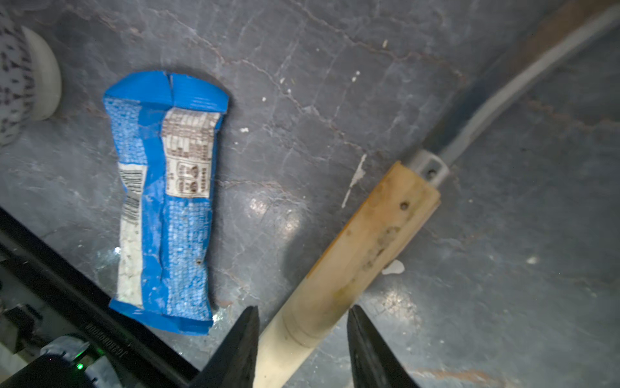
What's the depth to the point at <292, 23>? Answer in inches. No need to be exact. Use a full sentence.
From where the picture was taken, the point at <292, 23> is about 4 inches away.
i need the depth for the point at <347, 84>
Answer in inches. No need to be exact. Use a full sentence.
From where the picture was taken, the point at <347, 84> is about 4 inches away.
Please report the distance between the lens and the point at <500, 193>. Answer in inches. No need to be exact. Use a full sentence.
The camera sees the point at <500, 193> at a depth of 4 inches.
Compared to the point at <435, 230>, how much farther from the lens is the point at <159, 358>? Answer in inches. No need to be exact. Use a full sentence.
Taking the point at <435, 230> as the reference, the point at <159, 358> is farther away by 2 inches.
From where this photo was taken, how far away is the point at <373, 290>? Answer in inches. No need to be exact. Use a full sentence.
The point at <373, 290> has a depth from the camera of 4 inches.
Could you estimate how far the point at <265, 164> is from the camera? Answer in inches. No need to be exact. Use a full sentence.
Looking through the camera, the point at <265, 164> is about 4 inches away.
